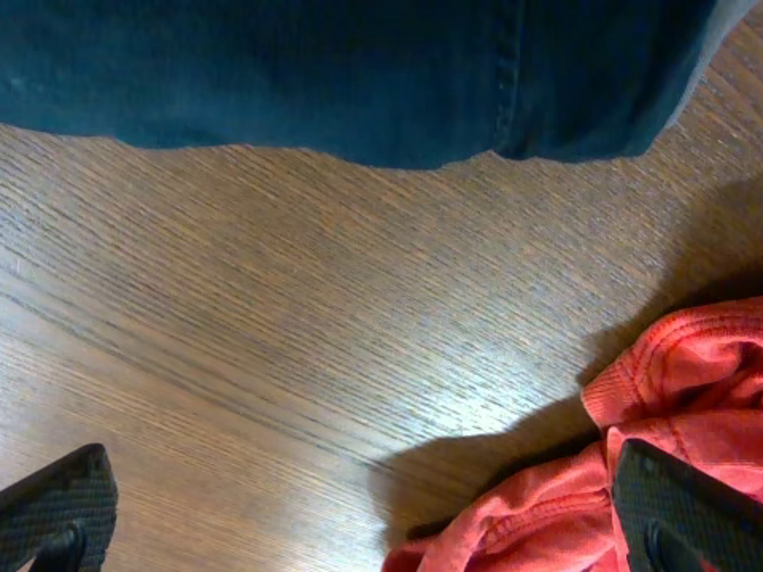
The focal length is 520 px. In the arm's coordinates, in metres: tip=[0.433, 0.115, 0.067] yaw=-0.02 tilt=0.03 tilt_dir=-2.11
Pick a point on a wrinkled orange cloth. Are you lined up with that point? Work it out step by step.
Wrinkled orange cloth: at (739, 386)
Spot straight below the gripper: (370, 282)
Error right in the image ≈ 0.116 m
Error up in the image ≈ -0.026 m
Image right, in the arm's axes = (cos(yaw), sin(yaw)) = (cos(-0.02), sin(-0.02)) = (1.000, -0.020)
Image up, in the arm's axes = (-sin(yaw), cos(yaw)) = (0.020, 1.000)
Move = error right × image right + error up × image up = 0.116 × (1.000, -0.020) + (-0.026) × (0.020, 1.000) = (0.115, -0.028) m
Target = tip + move = (0.433, 0.115) + (0.115, -0.028) = (0.548, 0.087) m
Length of the move = √(0.115² + (-0.028)²) = 0.118 m
Lined up (within 0.02 m)? 0.118 ≥ 0.02, so no
